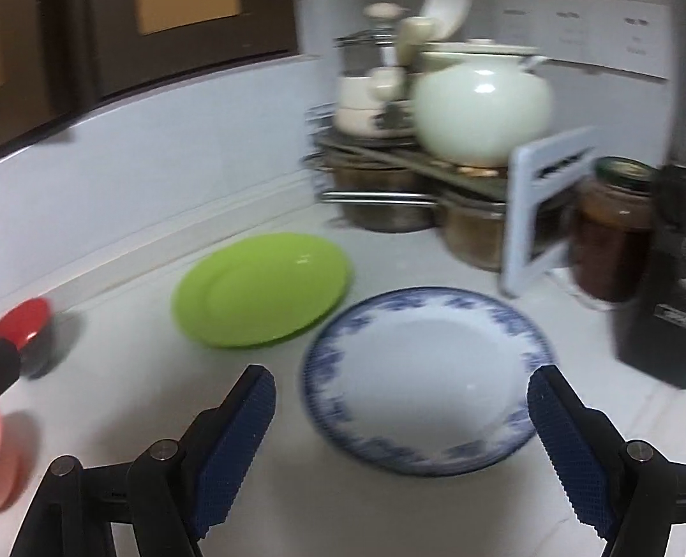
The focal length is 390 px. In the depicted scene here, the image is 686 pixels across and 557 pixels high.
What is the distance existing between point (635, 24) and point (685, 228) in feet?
0.928

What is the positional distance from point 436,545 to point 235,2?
0.716m

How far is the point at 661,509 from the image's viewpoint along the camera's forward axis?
4.5 cm

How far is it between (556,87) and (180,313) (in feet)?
1.742

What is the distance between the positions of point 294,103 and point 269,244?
231 mm

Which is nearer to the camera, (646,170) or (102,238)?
(646,170)

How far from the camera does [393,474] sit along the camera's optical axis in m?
0.255

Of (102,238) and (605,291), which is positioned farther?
(102,238)

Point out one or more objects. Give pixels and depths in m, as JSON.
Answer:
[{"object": "pale green teapot", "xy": [482, 113], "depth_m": 0.321}, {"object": "blue-patterned white plate", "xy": [422, 381], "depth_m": 0.322}, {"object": "green plate", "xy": [262, 288], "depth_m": 0.467}, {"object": "jar", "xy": [613, 231], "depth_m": 0.313}]

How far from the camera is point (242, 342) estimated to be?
14.75 inches

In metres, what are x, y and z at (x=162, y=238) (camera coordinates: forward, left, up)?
(0.538, 0.268, 0.056)

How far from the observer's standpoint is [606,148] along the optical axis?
379 mm

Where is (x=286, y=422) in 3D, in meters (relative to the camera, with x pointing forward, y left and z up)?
(0.307, 0.048, -0.117)

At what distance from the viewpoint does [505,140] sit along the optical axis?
1.087ft

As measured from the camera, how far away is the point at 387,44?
1.425ft

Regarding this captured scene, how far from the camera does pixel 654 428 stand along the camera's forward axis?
0.227 m

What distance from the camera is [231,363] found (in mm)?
370

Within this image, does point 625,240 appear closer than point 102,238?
Yes
